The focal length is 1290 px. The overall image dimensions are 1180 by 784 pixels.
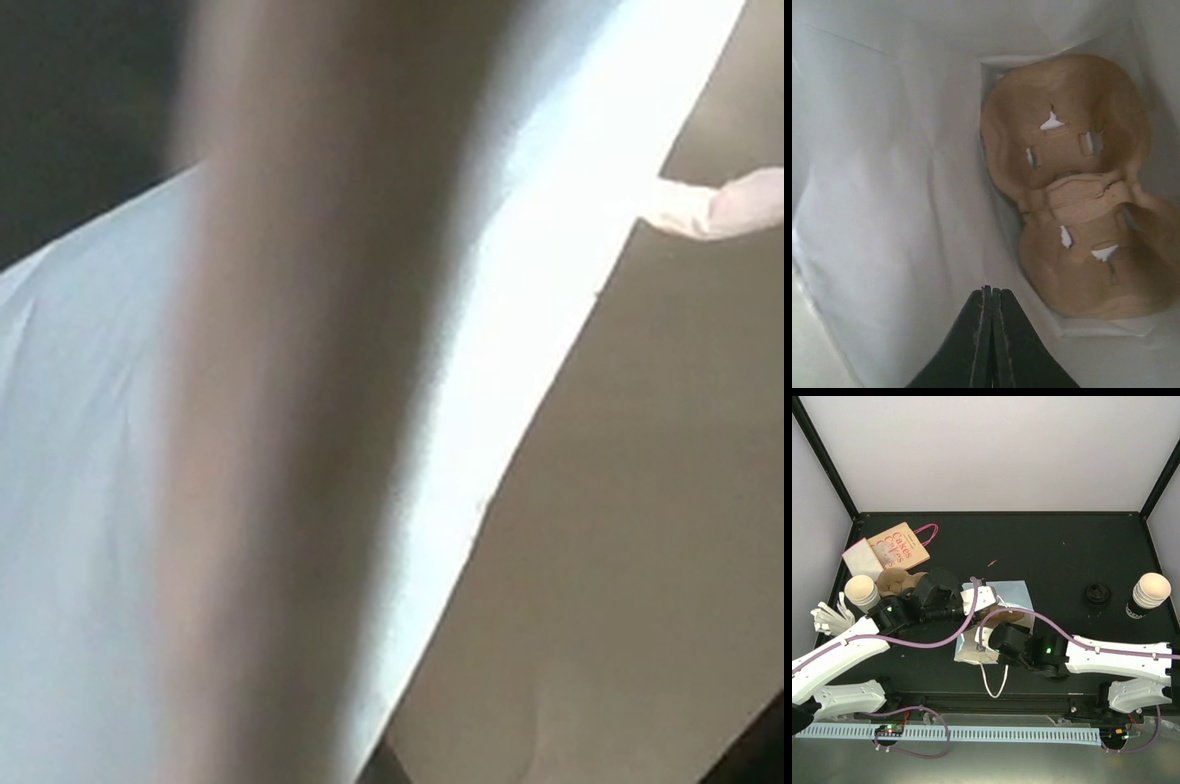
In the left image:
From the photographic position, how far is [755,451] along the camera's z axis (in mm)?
311

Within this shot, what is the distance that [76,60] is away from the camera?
18.81 inches

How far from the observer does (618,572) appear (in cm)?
32.4

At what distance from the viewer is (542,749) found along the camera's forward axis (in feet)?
1.027

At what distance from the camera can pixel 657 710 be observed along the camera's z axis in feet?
1.027

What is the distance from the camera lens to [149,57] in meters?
0.472
